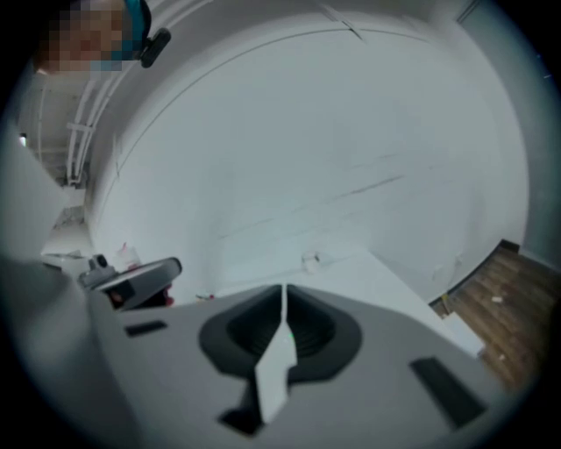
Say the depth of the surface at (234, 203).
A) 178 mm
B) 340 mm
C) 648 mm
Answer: C
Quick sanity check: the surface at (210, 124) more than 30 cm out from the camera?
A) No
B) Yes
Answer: B
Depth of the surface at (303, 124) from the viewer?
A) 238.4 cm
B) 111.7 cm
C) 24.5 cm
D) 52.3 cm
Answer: D
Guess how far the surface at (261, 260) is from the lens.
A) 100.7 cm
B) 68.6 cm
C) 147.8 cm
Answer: B
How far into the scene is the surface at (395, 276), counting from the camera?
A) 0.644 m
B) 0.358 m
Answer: B
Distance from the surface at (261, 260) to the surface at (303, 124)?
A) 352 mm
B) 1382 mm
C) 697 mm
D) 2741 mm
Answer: C
